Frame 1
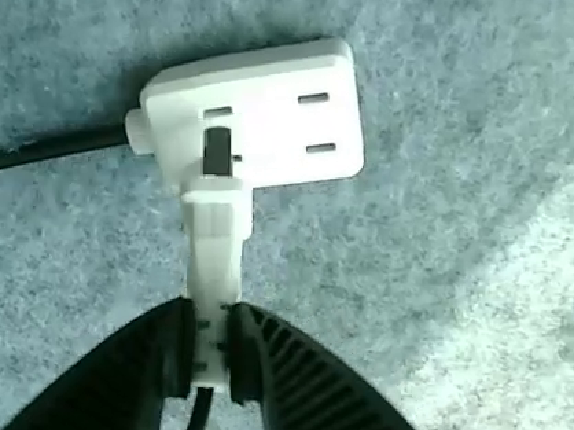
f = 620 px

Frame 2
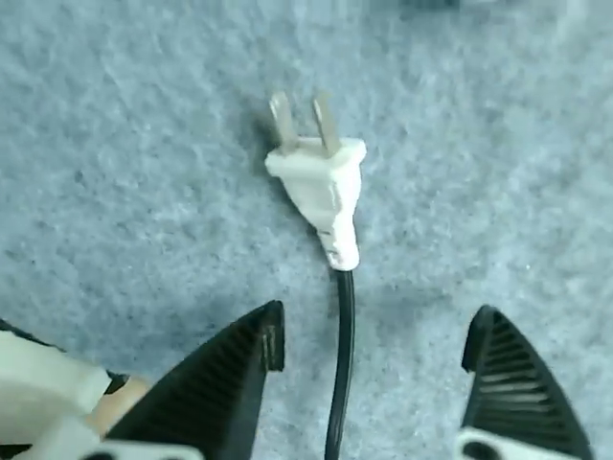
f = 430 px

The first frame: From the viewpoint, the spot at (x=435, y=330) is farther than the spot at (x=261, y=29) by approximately 2.9 cm.
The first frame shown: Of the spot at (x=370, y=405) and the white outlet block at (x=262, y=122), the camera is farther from the white outlet block at (x=262, y=122).
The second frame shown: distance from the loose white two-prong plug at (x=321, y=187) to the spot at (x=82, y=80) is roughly 6.7 cm
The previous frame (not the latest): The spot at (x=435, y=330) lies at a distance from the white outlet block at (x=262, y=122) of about 6.9 cm.
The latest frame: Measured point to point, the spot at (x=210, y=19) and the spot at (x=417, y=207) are 7.1 cm apart.
